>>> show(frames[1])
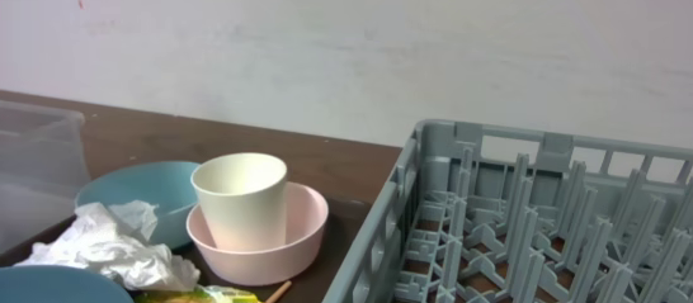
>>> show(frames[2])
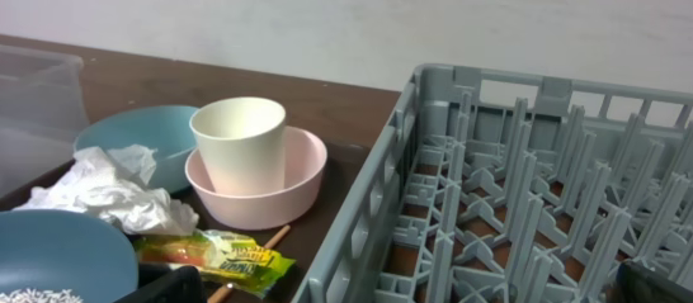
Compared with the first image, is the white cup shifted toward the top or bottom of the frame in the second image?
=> top
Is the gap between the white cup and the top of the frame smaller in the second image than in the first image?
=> yes
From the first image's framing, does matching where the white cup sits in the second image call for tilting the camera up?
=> no
